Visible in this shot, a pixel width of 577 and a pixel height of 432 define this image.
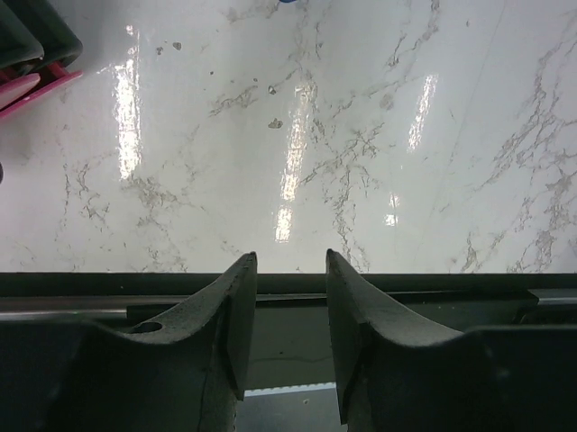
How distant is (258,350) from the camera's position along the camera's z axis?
370mm

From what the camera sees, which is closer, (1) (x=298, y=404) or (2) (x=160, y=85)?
(2) (x=160, y=85)

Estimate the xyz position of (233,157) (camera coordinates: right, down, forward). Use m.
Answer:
(-0.047, -0.047, 0.278)

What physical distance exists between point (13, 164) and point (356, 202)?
0.872 ft

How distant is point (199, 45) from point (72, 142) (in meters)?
0.112

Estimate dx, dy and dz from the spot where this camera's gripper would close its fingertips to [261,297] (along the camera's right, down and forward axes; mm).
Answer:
(-31, 60, 198)

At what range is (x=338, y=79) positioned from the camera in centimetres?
26.9

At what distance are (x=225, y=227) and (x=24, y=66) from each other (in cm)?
18.1

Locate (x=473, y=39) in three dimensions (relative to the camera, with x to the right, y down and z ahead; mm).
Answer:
(144, -143, 280)

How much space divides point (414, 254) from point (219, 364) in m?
0.324

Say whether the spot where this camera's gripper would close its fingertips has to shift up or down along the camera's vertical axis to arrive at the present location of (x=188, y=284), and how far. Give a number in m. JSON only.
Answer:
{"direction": "down", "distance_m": 0.043}

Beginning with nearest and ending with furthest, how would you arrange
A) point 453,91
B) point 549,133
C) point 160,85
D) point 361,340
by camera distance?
point 361,340
point 160,85
point 453,91
point 549,133

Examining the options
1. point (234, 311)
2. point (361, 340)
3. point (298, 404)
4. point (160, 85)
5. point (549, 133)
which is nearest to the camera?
point (361, 340)

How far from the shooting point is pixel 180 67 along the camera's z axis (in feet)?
0.789

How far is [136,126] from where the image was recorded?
0.822 ft

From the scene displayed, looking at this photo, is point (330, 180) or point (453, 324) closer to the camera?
point (330, 180)

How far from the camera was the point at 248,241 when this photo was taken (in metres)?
0.315

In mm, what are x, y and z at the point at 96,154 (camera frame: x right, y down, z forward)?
(-142, -45, 253)

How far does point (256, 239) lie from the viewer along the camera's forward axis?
0.316 meters

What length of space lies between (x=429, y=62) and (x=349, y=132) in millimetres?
84

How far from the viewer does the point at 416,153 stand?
31.4 centimetres

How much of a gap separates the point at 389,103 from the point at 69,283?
0.305 m

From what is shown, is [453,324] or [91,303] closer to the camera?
[91,303]

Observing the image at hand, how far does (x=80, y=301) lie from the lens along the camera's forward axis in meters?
0.303

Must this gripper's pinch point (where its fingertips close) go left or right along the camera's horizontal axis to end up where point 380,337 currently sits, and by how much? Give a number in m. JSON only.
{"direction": "right", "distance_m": 0.017}

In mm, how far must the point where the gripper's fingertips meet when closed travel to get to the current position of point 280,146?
153

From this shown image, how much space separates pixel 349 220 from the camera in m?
0.330
